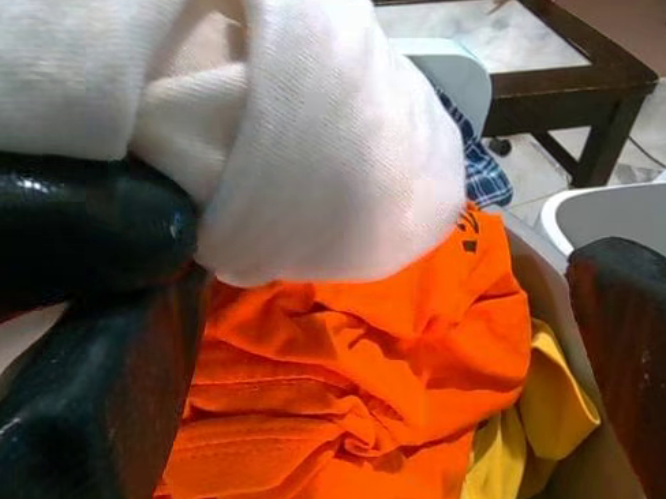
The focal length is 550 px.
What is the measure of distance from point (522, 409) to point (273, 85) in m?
0.285

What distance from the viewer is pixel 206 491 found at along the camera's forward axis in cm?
16.9

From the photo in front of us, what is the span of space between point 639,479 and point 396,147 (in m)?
0.061

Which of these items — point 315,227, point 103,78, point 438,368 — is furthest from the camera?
point 438,368

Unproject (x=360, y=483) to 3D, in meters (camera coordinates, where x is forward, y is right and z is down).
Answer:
(0.198, 0.010, 0.084)

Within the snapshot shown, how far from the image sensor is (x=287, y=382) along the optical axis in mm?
190

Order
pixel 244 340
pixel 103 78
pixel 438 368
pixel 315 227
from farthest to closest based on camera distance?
1. pixel 438 368
2. pixel 244 340
3. pixel 315 227
4. pixel 103 78

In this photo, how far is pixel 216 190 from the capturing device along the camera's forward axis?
0.074 m

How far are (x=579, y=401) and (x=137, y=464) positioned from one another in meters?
0.254

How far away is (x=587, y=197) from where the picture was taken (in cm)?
60.2

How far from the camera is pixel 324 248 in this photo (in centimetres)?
9.0

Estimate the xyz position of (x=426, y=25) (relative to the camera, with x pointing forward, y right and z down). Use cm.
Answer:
(87.4, 15.2, -36.3)

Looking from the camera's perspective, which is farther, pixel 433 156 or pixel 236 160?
pixel 433 156

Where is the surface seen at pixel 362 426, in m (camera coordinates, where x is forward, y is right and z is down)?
(0.199, 0.011, 0.064)

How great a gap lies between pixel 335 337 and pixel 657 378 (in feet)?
0.450

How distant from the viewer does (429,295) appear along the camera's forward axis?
0.792 feet

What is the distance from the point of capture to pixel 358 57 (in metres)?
0.083

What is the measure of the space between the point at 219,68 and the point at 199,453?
0.135 m

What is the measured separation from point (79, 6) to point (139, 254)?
2.9 cm

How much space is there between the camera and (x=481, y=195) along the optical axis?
0.336 m

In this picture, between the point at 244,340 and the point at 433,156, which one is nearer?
the point at 433,156

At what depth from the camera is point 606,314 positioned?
0.285 feet

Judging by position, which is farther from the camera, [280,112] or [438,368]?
[438,368]
